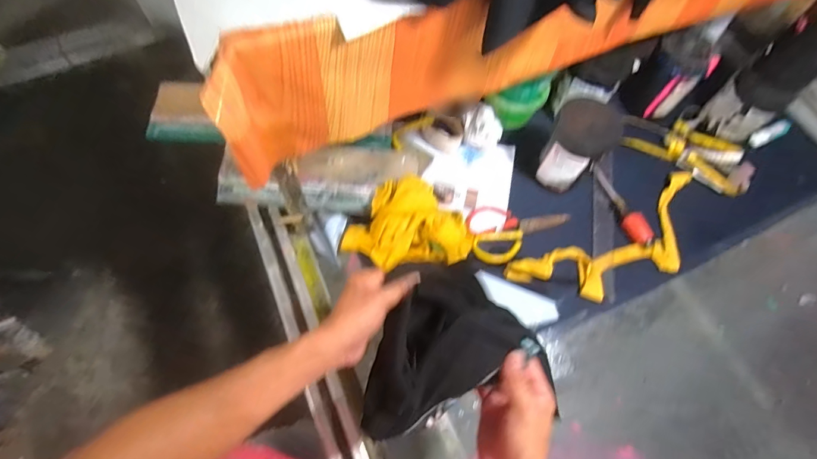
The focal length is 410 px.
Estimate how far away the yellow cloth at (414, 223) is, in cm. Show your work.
Endpoints: (341, 237), (475, 237)
True size ≈ 22.6 cm
Size in pixels = 475 - 341 = 134 px
Distance = focal length · true size / size in pixels = 410 · 22.6 / 134 = 69.1 cm
